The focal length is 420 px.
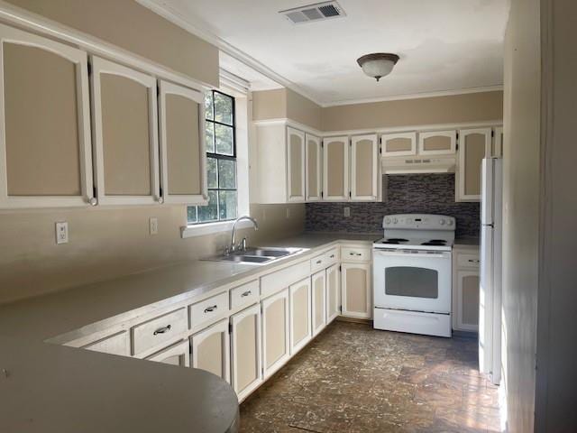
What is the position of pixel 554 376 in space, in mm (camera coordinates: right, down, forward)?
(751, 451, 1198)

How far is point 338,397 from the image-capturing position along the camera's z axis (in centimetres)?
290

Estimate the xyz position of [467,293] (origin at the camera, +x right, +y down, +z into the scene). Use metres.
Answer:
(1.67, 0.72, 3.97)

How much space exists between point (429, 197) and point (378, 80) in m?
1.61

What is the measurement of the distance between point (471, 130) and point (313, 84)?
165 cm

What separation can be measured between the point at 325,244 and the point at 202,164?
5.90 ft

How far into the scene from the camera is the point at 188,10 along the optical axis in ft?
7.83

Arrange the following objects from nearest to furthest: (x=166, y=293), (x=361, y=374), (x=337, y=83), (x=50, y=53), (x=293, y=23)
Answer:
(x=50, y=53) → (x=166, y=293) → (x=293, y=23) → (x=361, y=374) → (x=337, y=83)

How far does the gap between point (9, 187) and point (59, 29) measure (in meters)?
0.68

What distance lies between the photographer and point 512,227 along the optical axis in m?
2.14

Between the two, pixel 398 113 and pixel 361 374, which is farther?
pixel 398 113

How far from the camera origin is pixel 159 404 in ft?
2.70

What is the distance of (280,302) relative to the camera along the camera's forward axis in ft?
10.3

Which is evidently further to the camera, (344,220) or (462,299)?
(344,220)

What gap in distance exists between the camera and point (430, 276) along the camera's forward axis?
13.3ft

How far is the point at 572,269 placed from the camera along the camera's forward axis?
46.2 inches

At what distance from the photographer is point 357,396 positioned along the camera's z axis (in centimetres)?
290

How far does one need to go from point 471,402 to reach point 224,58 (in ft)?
9.62

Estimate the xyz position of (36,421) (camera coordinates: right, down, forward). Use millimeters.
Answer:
(-456, 371, 769)

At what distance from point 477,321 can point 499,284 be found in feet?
3.60

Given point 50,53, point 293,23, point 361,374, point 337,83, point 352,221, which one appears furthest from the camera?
point 352,221

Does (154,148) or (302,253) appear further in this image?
(302,253)

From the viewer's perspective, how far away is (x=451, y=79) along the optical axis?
3895 millimetres
